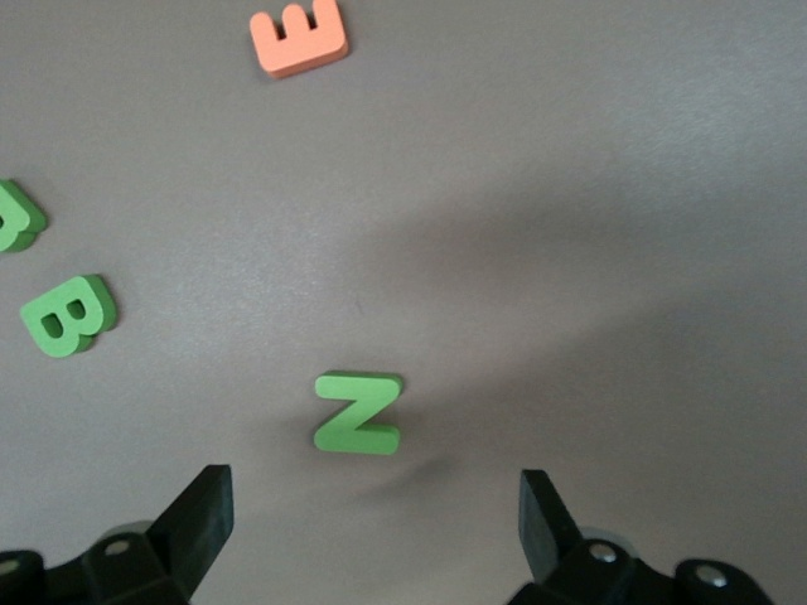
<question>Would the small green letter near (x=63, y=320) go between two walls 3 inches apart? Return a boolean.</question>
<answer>true</answer>
